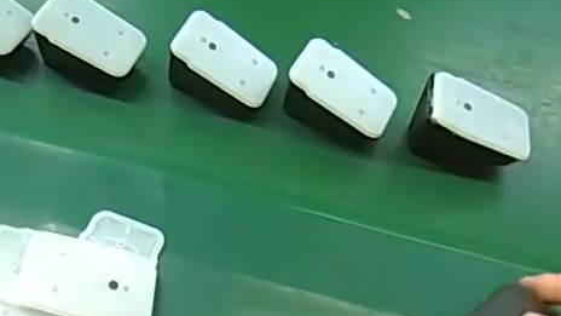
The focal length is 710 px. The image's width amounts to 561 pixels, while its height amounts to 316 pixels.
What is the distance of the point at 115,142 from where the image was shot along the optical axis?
43.7cm

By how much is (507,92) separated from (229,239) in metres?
0.222

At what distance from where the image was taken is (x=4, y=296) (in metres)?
0.337

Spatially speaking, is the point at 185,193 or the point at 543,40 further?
the point at 543,40

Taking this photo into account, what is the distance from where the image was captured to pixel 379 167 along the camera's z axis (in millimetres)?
476

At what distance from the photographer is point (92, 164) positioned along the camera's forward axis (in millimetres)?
409

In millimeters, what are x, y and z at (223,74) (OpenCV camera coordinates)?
(-36, -52, 442)

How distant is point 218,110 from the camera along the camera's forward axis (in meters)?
0.470

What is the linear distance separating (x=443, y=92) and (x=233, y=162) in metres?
0.136

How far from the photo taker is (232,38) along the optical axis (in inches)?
18.07

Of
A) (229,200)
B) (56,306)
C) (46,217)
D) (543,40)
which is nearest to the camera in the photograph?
(56,306)

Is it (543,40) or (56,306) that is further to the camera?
(543,40)

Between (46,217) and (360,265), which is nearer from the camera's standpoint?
(46,217)

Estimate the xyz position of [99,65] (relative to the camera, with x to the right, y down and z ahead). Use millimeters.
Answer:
(-114, -58, 441)

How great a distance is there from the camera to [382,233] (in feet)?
1.513

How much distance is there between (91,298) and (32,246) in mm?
40

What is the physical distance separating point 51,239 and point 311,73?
184mm

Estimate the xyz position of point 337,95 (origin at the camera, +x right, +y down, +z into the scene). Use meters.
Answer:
(0.035, -0.039, 0.442)

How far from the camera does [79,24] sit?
1.462 ft

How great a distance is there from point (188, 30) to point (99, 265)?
0.531 feet

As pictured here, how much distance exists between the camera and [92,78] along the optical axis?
46.5 cm

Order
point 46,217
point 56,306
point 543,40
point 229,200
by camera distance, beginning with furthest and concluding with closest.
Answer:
point 543,40 → point 229,200 → point 46,217 → point 56,306

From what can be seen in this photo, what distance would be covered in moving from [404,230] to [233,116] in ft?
0.433
